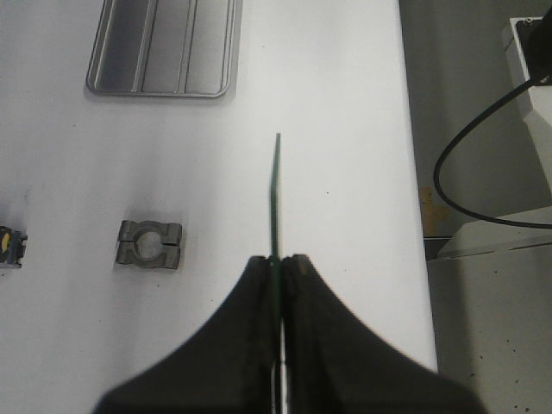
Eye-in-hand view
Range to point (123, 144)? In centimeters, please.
Looks like 41 centimeters.

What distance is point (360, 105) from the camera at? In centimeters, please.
About 42 centimeters.

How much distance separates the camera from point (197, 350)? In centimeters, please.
Depth: 7 centimeters.

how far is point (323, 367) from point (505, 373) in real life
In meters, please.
Roughly 0.71 meters in a straight line.

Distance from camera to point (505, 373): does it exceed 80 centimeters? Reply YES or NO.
NO

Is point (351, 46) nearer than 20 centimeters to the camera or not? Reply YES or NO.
NO

